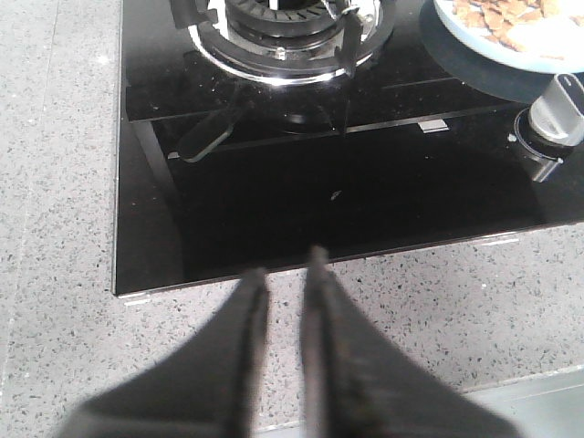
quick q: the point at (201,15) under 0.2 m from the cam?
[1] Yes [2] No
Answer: [2] No
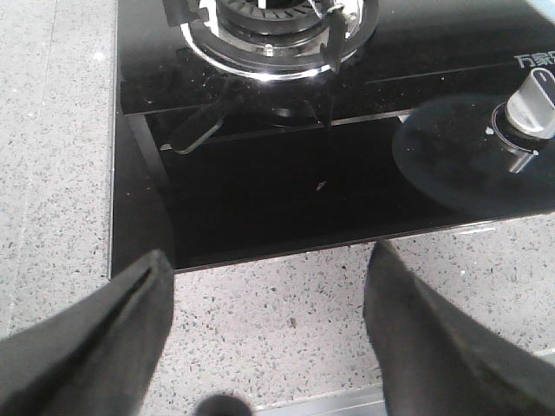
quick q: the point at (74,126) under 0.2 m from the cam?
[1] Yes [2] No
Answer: [2] No
